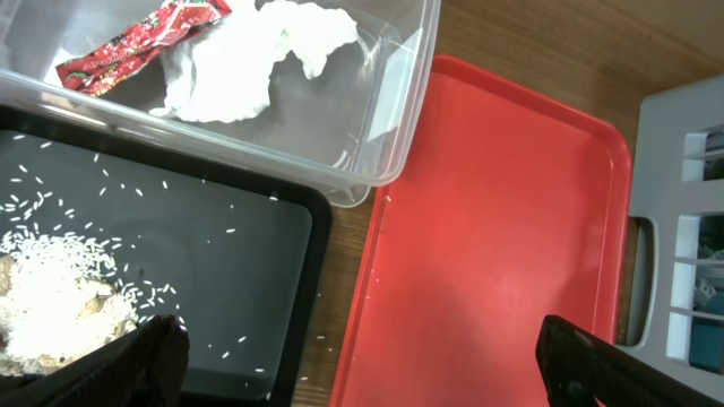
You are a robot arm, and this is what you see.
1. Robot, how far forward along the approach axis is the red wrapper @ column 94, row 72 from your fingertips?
About 20.8 centimeters, forward only.
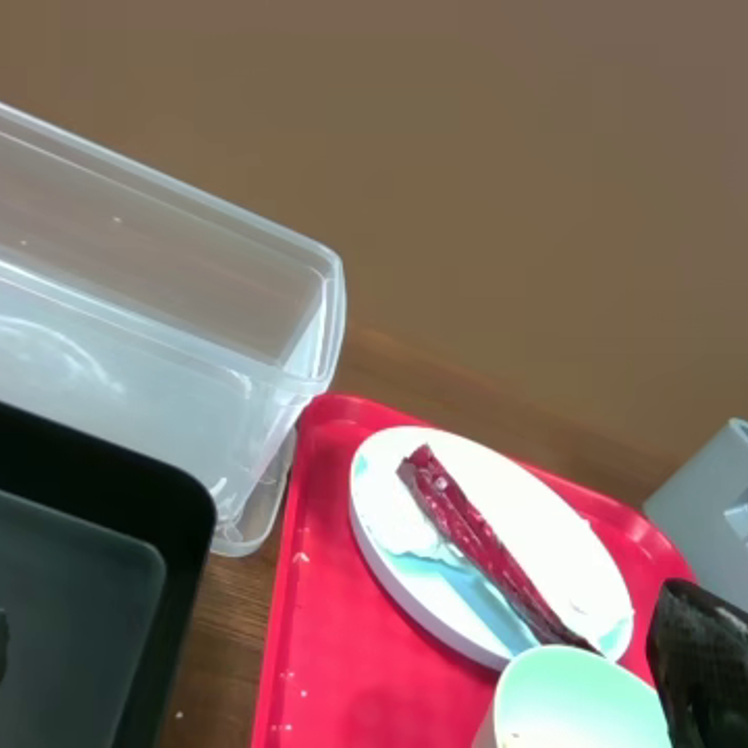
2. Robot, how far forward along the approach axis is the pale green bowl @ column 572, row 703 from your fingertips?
About 13.8 centimeters, forward only.
